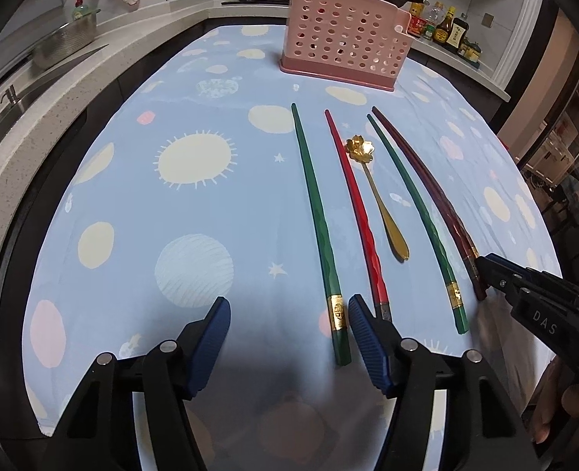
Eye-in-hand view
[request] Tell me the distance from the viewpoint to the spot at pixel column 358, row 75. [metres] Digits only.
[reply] 0.278
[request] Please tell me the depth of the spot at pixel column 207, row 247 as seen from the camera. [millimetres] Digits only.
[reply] 137
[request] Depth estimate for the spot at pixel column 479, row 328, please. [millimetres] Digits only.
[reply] 128
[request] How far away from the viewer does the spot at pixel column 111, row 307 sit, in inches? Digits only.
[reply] 4.2
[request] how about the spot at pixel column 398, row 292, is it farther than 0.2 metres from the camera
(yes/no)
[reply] no
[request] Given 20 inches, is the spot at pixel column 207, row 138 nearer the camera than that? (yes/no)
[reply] yes
